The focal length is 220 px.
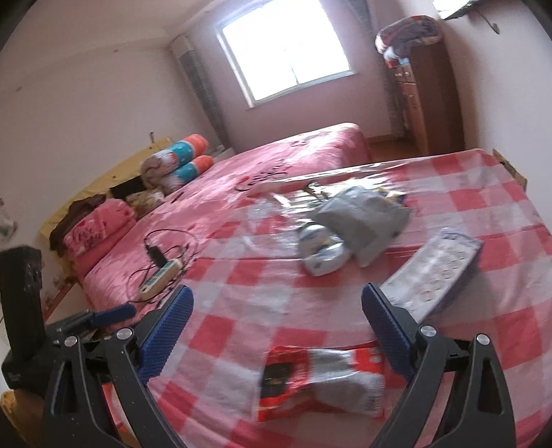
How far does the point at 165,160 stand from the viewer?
68.68 inches

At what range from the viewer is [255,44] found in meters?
2.147

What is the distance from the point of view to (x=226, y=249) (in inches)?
15.53

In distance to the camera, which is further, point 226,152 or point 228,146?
point 228,146

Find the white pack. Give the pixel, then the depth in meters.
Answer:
(435, 271), 0.155 meters

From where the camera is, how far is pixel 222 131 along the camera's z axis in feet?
9.538

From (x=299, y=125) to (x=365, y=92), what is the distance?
0.942m

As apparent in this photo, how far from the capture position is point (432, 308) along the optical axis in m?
0.130

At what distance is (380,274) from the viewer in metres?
0.223

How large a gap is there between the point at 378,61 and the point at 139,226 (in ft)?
9.082

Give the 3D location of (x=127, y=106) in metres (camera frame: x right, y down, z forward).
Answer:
(-1.795, -1.424, 1.940)

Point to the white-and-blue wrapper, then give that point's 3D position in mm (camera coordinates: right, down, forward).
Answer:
(321, 254), at (55, 37, 263)

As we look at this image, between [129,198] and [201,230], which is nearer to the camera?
[201,230]

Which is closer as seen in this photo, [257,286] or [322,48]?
[257,286]

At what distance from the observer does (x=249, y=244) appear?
0.382 meters

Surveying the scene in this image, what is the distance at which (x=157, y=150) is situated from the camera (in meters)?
2.256

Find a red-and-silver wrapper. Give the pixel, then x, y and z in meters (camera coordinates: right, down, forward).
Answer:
(321, 379), at (0.034, 0.117, 0.134)

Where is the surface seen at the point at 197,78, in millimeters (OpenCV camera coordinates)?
(-1102, -2039, 2455)

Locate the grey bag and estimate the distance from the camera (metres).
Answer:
(363, 214), 0.262 metres

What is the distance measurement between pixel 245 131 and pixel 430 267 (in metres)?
3.088

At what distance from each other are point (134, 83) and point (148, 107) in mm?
444
